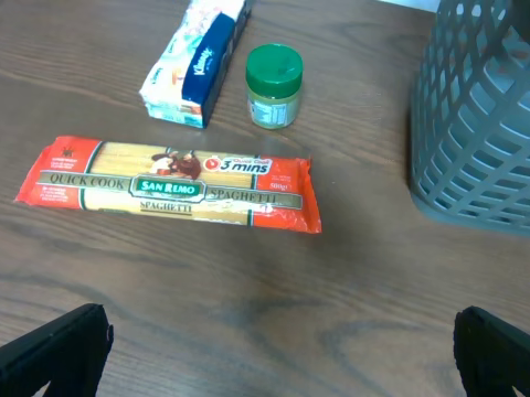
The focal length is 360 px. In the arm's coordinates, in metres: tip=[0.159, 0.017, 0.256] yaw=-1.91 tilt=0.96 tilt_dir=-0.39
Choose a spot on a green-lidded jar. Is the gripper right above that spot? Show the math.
Green-lidded jar: at (274, 64)
Spot straight below the gripper: (257, 375)
Offset right in the image ≈ 0.006 m
Offset up in the image ≈ 0.314 m
Image right, in the arm's axes = (cos(yaw), sin(yaw)) = (cos(-1.91), sin(-1.91)) = (-0.333, -0.943)
Image up, in the arm's axes = (-sin(yaw), cos(yaw)) = (0.943, -0.333)
Move = offset right · image right + offset up · image up = 0.006 · (-0.333, -0.943) + 0.314 · (0.943, -0.333) = (0.294, -0.110) m
Target = tip + move = (0.159, 0.017) + (0.294, -0.110) = (0.453, -0.093) m
Length of the move = √(0.294² + (-0.110)²) = 0.314 m
Lined up (within 0.02 m)? 0.314 ≥ 0.02, so no
